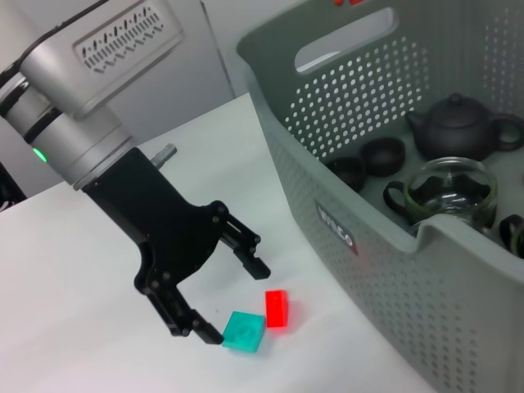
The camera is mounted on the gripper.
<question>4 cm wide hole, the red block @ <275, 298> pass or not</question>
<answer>Yep.</answer>
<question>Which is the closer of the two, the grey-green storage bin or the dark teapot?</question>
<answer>grey-green storage bin</answer>
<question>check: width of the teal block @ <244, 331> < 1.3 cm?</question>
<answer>Nope.</answer>
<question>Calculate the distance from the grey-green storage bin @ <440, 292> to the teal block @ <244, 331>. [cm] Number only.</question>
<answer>20.3</answer>
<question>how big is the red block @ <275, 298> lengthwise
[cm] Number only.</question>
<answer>2.9</answer>
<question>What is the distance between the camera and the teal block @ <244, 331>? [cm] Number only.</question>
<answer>41.4</answer>
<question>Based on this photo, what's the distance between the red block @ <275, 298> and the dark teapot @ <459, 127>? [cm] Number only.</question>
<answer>24.7</answer>
